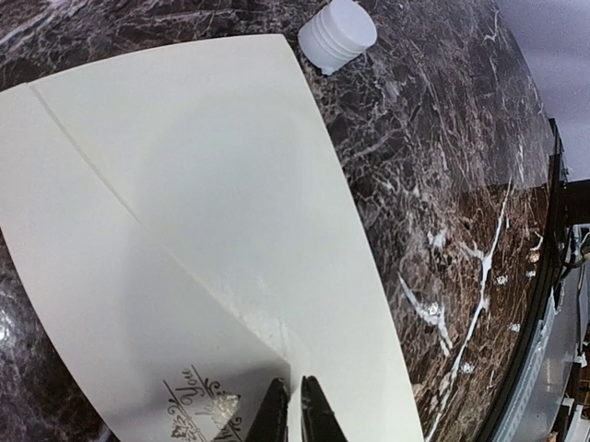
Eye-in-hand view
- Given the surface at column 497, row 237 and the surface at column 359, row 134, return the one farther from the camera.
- the surface at column 497, row 237
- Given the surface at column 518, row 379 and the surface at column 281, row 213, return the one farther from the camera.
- the surface at column 518, row 379
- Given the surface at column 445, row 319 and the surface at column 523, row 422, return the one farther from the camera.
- the surface at column 523, row 422
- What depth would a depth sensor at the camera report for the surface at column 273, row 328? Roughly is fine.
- about 10 cm
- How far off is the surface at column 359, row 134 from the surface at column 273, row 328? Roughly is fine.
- about 8 cm
